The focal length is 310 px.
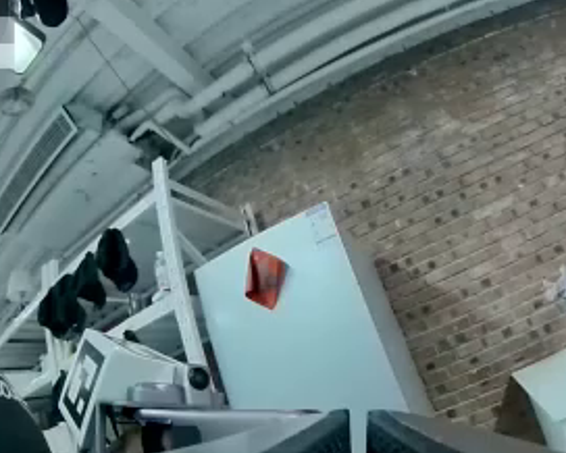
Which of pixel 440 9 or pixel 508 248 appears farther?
pixel 440 9

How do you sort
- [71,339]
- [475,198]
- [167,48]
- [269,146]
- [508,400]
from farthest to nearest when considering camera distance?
[269,146] → [167,48] → [71,339] → [475,198] → [508,400]

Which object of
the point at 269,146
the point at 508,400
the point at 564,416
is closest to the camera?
the point at 564,416

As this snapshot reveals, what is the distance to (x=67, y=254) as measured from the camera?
8.602 feet

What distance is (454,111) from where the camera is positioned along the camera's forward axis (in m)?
1.47

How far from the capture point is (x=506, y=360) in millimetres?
1067

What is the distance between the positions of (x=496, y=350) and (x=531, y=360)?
171 millimetres

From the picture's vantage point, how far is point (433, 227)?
137.6 cm

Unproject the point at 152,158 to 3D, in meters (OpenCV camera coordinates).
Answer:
(-0.880, -0.453, 2.109)

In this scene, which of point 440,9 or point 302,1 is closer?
point 440,9

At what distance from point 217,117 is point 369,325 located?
1.52m

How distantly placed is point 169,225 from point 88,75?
140.3 centimetres

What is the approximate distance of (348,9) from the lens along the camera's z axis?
1414 millimetres

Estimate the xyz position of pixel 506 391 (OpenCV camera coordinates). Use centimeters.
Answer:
(94.5, 72.7, 102.9)

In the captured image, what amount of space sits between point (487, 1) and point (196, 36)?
175.6cm

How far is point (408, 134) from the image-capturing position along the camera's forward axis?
155.8 centimetres

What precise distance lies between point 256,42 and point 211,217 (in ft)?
3.82

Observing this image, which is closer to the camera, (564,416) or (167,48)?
(564,416)

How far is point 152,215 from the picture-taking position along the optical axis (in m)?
1.32

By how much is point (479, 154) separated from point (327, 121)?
2.913 ft

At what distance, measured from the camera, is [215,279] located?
3.543ft

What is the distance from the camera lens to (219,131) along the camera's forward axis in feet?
6.35

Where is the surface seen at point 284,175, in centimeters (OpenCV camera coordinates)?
(0.2, -30.0, 185.7)
